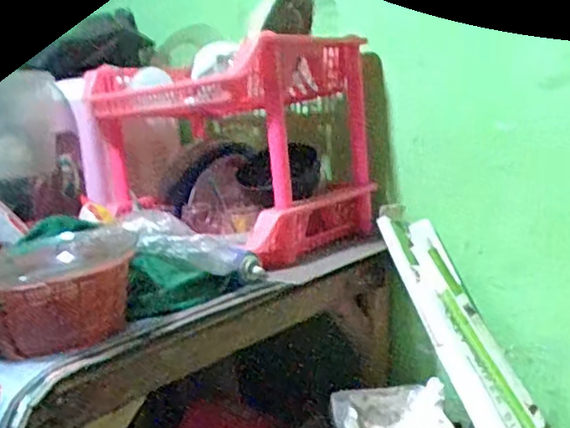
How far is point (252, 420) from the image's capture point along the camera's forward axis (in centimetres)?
97.9

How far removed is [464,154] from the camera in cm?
102.6

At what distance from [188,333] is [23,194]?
19.19 inches

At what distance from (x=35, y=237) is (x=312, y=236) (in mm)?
443

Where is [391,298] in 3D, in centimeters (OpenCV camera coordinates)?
(20.2, 15.9, 115.5)

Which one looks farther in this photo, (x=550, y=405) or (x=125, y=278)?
(x=550, y=405)

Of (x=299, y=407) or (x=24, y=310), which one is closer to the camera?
(x=24, y=310)

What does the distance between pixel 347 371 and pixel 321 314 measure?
0.484 feet

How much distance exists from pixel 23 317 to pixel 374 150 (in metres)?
0.672

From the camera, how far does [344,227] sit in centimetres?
109.7

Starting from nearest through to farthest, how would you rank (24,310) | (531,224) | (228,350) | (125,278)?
1. (24,310)
2. (125,278)
3. (228,350)
4. (531,224)

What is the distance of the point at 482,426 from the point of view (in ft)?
3.070

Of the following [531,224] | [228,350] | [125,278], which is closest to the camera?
[125,278]

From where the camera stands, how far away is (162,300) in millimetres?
798

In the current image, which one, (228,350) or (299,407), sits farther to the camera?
(299,407)

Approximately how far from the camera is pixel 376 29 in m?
1.034

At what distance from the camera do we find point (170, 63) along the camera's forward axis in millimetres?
1151

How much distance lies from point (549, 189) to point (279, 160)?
1.416ft

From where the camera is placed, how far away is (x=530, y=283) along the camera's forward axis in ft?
3.298

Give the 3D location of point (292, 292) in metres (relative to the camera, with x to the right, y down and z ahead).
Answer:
(0.011, 0.124, 0.958)

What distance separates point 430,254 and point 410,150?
0.195m

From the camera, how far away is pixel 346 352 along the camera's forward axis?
3.568 ft

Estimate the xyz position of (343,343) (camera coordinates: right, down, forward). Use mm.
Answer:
(102, 229, 1075)
